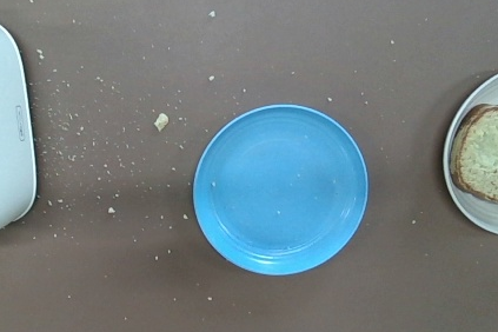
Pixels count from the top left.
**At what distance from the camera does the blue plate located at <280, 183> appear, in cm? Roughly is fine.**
53 centimeters

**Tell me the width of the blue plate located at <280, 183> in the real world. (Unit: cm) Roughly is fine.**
20 centimeters

